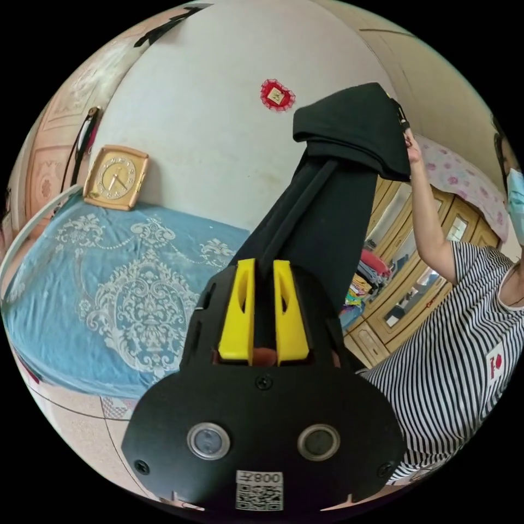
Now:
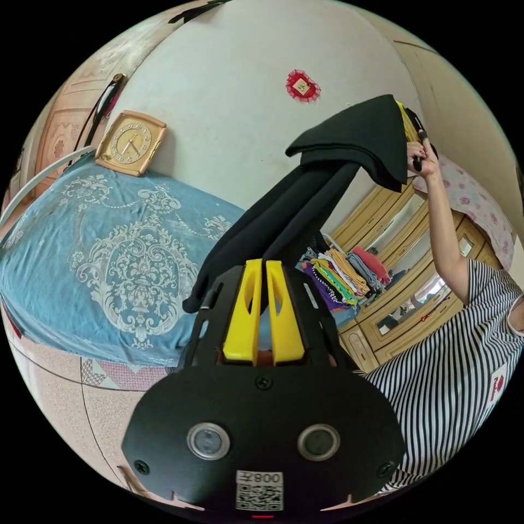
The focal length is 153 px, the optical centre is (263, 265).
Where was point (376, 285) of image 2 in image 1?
[378, 280]
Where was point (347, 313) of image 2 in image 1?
[353, 313]
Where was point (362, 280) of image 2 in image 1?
[361, 280]
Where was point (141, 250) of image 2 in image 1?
[144, 290]
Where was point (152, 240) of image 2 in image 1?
[152, 278]
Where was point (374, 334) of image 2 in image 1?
[382, 328]
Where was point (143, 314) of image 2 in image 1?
[158, 353]
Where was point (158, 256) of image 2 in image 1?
[161, 293]
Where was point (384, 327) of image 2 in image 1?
[392, 318]
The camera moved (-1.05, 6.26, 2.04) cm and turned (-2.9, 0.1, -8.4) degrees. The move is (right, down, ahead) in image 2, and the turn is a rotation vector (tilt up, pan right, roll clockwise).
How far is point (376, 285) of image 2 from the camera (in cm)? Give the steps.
In image 1: (378, 280)
Lens distortion: too large to triangulate
Estimated depth ≈ 137.6 cm
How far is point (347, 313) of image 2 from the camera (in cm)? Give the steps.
In image 1: (353, 313)
Lens distortion: too large to triangulate
Estimated depth ≈ 139.5 cm
